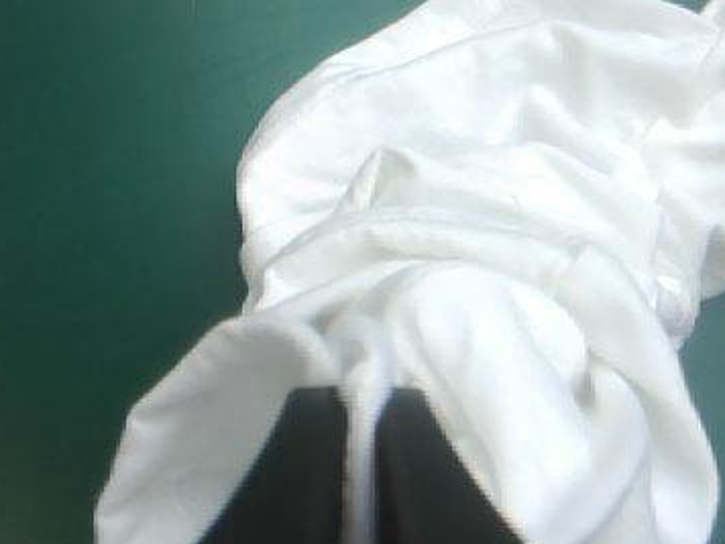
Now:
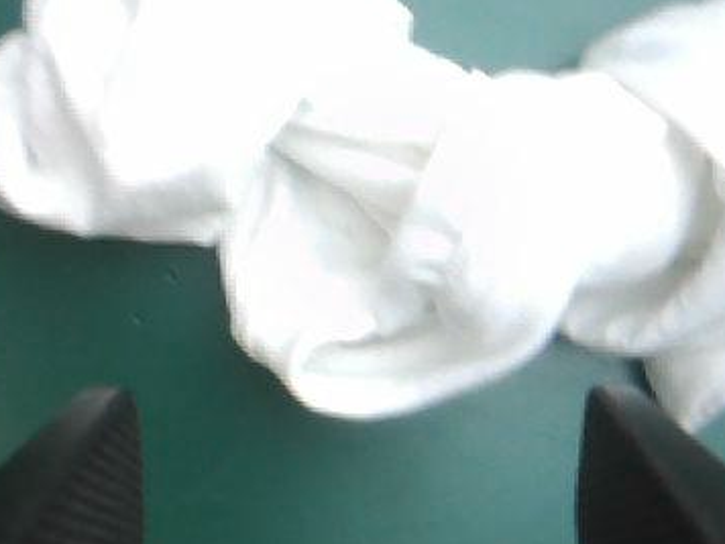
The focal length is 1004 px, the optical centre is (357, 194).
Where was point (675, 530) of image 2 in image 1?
on the gripper
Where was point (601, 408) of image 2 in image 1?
on the gripper
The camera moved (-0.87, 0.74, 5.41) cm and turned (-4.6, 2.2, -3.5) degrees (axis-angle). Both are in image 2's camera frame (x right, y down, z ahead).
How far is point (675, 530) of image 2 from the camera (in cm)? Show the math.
Match in image 1: it moves with the camera, so can't triangulate
Depth ≈ 8.9 cm
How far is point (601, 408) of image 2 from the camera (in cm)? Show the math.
Match in image 1: it moves with the camera, so can't triangulate
Depth ≈ 11.0 cm
